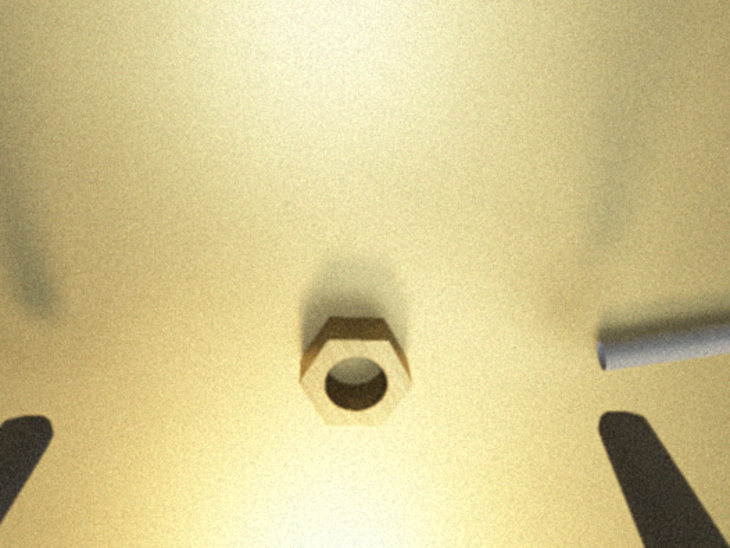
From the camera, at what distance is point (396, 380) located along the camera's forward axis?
0.120 m

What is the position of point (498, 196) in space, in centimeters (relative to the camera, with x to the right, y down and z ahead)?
(2.1, -1.2, 11.7)

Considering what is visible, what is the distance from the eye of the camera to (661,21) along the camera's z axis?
0.107 metres

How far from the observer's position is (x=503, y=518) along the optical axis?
0.471 feet

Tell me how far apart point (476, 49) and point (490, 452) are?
0.072 m

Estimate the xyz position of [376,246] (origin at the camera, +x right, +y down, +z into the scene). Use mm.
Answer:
(2, -4, 119)

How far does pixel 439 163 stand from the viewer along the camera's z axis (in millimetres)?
114

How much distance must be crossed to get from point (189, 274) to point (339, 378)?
31 millimetres

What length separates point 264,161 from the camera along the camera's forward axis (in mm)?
113

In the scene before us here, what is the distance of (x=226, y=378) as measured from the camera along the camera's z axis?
128mm

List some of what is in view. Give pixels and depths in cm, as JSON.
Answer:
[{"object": "nut", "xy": [361, 396], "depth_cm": 12.6}]

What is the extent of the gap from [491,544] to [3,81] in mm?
118

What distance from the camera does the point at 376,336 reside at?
11.8 centimetres

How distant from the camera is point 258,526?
0.142 meters
